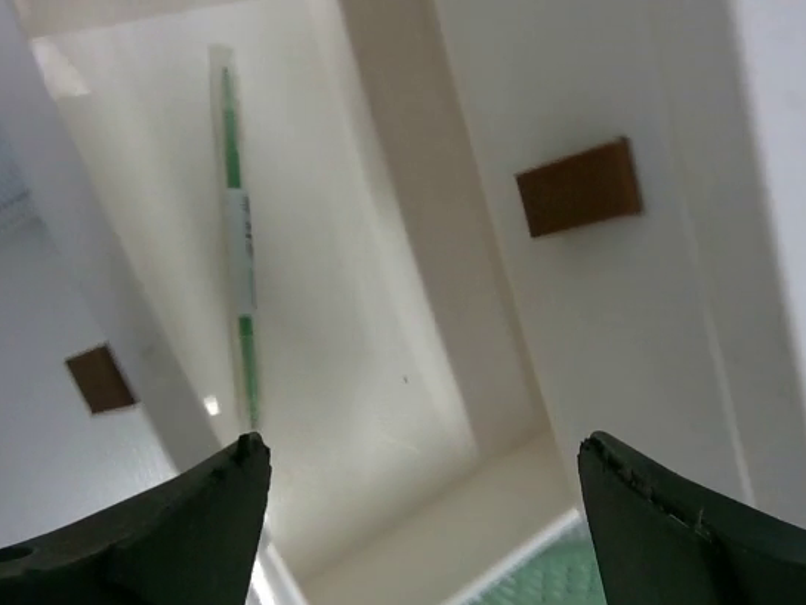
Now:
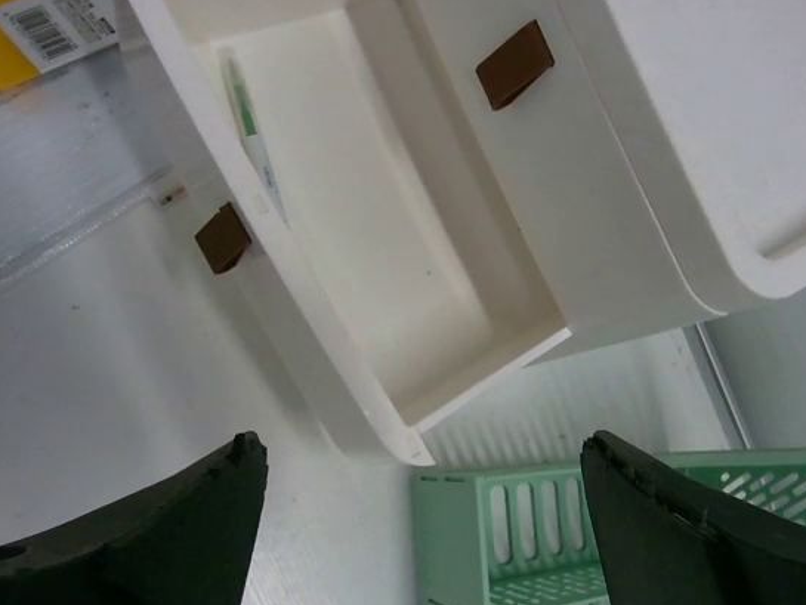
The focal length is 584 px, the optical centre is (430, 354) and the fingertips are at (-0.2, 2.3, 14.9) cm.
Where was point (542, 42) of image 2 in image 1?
[629, 177]
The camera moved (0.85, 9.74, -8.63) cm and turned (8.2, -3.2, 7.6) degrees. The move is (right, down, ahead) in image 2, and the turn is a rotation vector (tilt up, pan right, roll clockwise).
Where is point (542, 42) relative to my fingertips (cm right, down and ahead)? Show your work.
In image 1: (629, 177)
Lens distortion: small
With the camera's turn undone = (629, 177) rotated by (-8.2, 3.2, -7.6) degrees = (639, 236)
Parallax in y = 236 − 42 = 194 px
Pixels from centre = 236 − 354 = -118 px
Depth = (focal length × move down − pixels from centre × move ahead) ÷ parallax = (584 × 9.74 − (-118) × (-8.63)) ÷ 194 = (5688.16 − 1018.34) ÷ 194 = 4669.82 ÷ 194 = 24.1 cm
Right of the camera = (x − centre x) × depth ÷ focal length = (542 − 430) × 24.1 ÷ 584 = 4.6 cm
Down from the camera = (y − centre y) × depth ÷ focal length = (42 − 354) × 24.1 ÷ 584 = -12.9 cm
Offset = (right, down, depth) − fingertips = (4.6, -12.9, 24.1) − (-0.2, 2.3, 14.9) = (4.8, -15.2, 9.2) cm
Between the fingers? no
